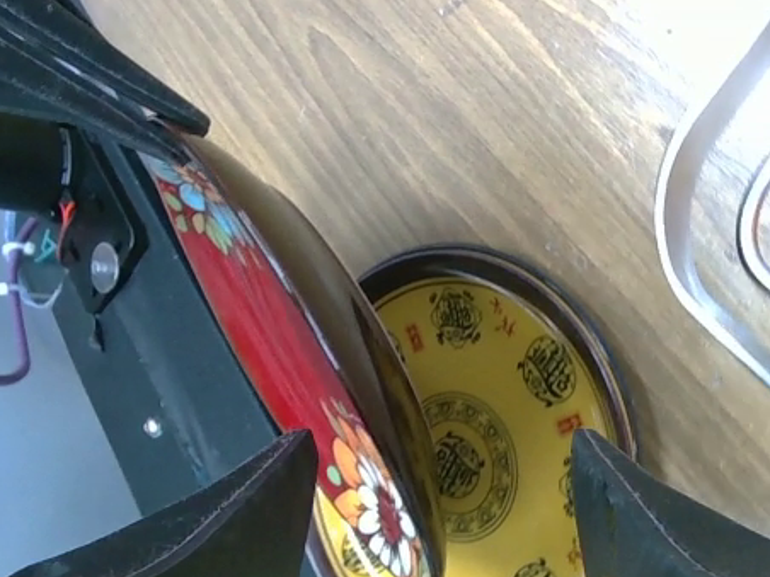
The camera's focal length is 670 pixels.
Would a person facing the camera need to reach to their right to get the patterned plate seen at (510,371)? no
When the patterned plate seen at (510,371) is dragged toward the photo's centre, which side of it leads, left or right? left
